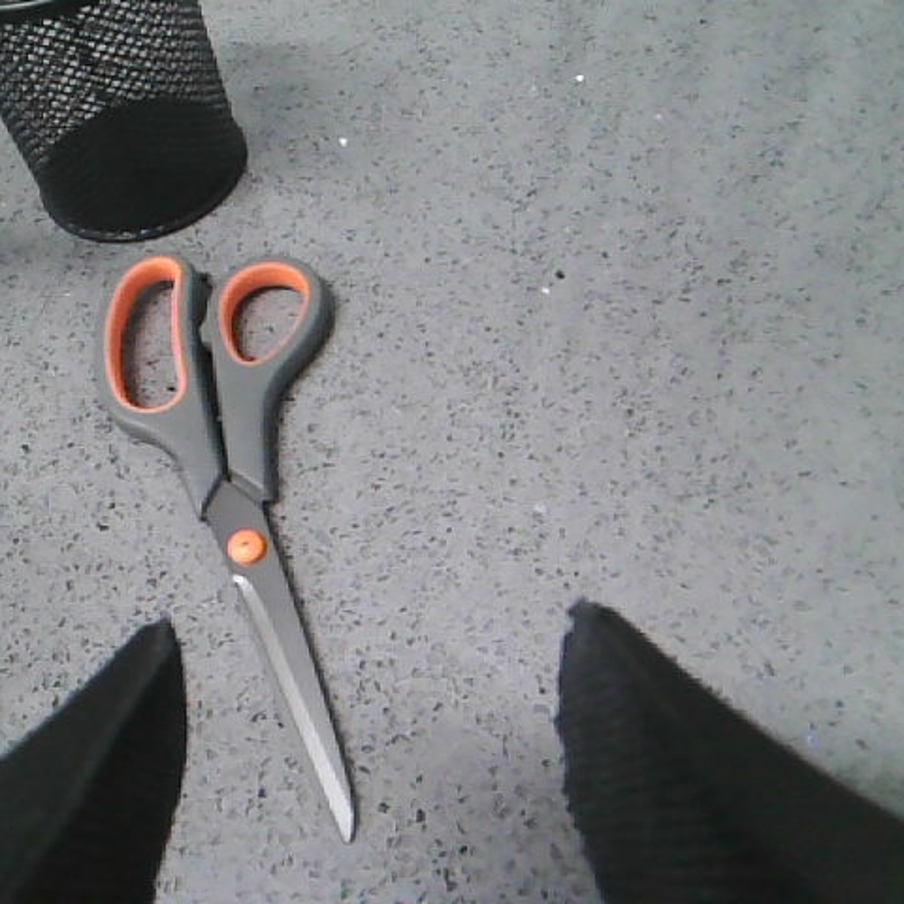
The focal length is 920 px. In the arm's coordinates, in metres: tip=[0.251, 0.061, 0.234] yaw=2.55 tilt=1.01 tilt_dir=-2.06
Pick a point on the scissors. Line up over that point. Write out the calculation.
Scissors: at (217, 424)
Going straight down, the gripper lands at: (475, 876)
Offset right in the image ≈ -0.066 m
Offset up in the image ≈ 0.129 m
Image right, in the arm's axes = (cos(yaw), sin(yaw)) = (cos(2.55), sin(2.55)) = (-0.830, 0.558)
Image up, in the arm's axes = (-sin(yaw), cos(yaw)) = (-0.558, -0.830)
Move = offset right * image right + offset up * image up = -0.066 * (-0.830, 0.558) + 0.129 * (-0.558, -0.830) = (-0.017, -0.144) m
Target = tip + move = (0.251, 0.061) + (-0.017, -0.144) = (0.234, -0.083) m
Distance to move = sqrt((-0.017)^2 + (-0.144)^2) = 0.145 m
Already lined up (within 0.02 m)? 0.145 >= 0.02, so no
